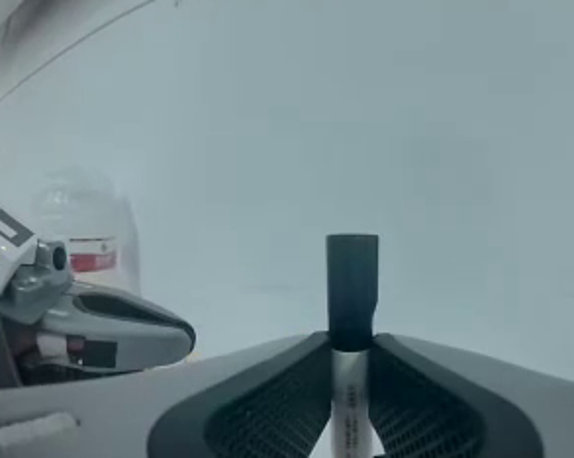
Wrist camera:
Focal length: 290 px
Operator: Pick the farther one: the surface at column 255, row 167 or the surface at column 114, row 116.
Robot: The surface at column 114, row 116
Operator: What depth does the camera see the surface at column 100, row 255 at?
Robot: 90.9 centimeters
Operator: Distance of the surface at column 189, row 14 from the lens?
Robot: 93.6 centimeters
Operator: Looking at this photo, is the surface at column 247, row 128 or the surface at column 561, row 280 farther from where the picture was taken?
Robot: The surface at column 247, row 128
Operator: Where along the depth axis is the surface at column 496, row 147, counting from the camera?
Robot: 50.8 centimeters
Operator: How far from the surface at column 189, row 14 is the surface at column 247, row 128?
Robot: 58.3 centimeters
